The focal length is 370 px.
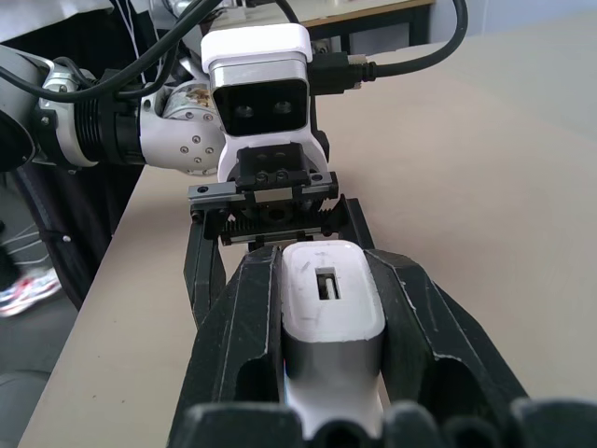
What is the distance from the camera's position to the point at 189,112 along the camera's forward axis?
0.810 ft

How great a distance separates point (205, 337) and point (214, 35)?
0.422 feet

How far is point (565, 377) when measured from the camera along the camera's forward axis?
15.7cm

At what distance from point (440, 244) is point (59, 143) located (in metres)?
0.259

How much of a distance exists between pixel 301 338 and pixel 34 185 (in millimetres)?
753

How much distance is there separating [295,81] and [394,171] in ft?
0.593

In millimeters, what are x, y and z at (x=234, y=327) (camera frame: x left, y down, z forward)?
(10, 18, 64)

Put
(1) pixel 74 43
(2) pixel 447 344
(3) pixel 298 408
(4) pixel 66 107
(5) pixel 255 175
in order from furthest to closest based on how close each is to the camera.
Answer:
1. (1) pixel 74 43
2. (4) pixel 66 107
3. (5) pixel 255 175
4. (3) pixel 298 408
5. (2) pixel 447 344

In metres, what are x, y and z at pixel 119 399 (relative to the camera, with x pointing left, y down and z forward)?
(0.084, 0.085, 0.176)

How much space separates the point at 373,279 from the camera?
3.44 inches

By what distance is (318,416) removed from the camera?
8.3cm

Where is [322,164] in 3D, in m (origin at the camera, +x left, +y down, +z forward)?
(-0.016, -0.033, 0.203)

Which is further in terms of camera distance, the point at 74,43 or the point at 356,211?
the point at 74,43

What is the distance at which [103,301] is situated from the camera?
234mm

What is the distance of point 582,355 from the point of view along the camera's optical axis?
164 mm

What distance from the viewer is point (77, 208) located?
0.711 meters

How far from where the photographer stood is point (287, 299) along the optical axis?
81 mm

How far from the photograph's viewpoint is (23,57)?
242 millimetres

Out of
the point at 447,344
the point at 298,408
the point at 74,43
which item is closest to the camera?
the point at 447,344

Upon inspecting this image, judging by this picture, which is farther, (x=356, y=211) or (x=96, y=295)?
(x=96, y=295)

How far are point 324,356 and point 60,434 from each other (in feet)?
0.527

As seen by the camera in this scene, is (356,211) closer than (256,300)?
No

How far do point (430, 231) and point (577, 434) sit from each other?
0.681 feet
